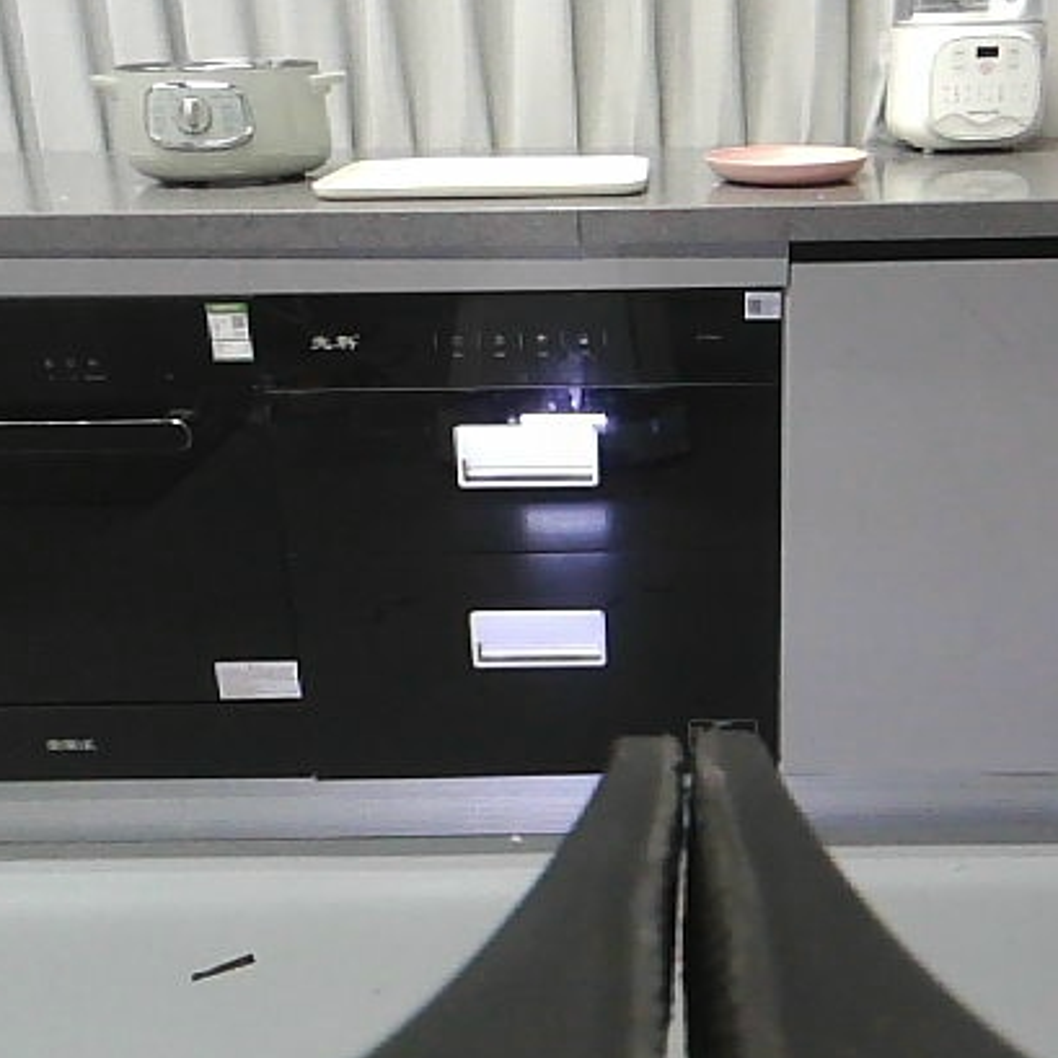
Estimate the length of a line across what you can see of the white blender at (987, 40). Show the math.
Actual size ≈ 20.2 cm
Opposite edges: (891, 40), (1043, 40)
Size in pixels = 1043 - 891 = 152 px
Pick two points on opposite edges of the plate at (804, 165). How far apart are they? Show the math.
Actual size ≈ 17.5 cm
Opposite edges: (710, 165), (862, 165)
Size in pixels = 862 - 710 = 152 px
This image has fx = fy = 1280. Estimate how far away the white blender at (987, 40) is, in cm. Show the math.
Distance from the camera = focal length · actual size / size in pixels = 1280 · 20.2 / 152 = 170.1 cm
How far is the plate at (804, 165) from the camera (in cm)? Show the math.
Distance from the camera = focal length · actual size / size in pixels = 1280 · 17.5 / 152 = 147.4 cm
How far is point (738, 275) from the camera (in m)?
1.39
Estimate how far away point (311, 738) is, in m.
1.61
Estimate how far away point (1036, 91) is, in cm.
171.8
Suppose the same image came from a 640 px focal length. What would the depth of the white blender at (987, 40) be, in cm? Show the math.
Distance from the camera = focal length · actual size / size in pixels = 640 · 20.2 / 152 = 85.1 cm
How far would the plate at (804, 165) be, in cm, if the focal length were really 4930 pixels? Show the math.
Distance from the camera = focal length · actual size / size in pixels = 4930 · 17.5 / 152 = 567.6 cm
